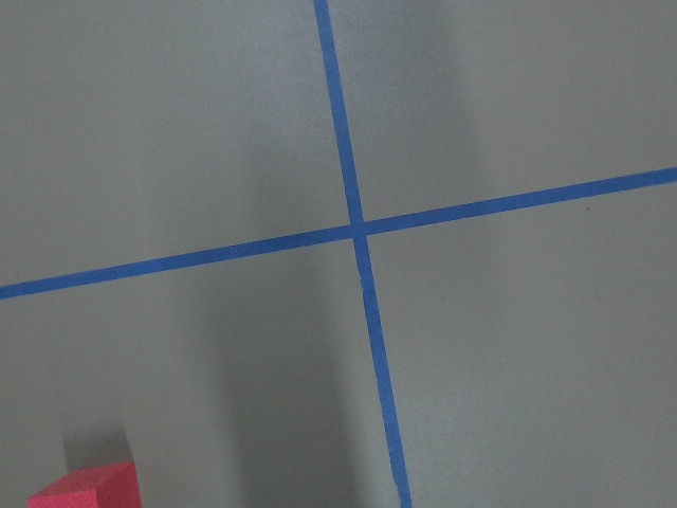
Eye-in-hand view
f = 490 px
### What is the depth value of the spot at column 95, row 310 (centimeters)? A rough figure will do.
37 cm

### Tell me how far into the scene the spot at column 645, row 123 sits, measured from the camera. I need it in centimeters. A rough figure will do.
34 cm

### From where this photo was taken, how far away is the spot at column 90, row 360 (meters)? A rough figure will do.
0.37 m

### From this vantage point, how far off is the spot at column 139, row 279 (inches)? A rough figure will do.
14 in

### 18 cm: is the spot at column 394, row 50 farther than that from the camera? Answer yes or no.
Yes

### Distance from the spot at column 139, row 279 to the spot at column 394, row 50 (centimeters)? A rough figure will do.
25 cm

